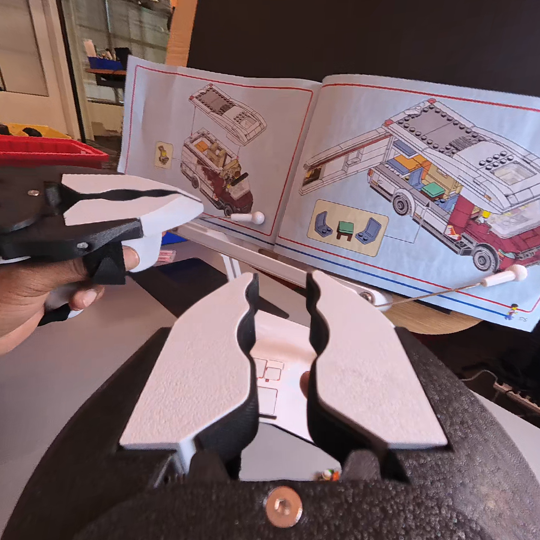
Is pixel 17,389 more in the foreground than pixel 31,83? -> Yes.
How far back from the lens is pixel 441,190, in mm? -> 187 mm.
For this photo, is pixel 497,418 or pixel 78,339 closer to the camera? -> Pixel 497,418.
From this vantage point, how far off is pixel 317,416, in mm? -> 68 mm.
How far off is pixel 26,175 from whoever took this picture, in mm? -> 210 mm.
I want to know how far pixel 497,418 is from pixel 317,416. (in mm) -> 373 mm.
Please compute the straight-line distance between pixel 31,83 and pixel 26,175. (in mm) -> 7026 mm.
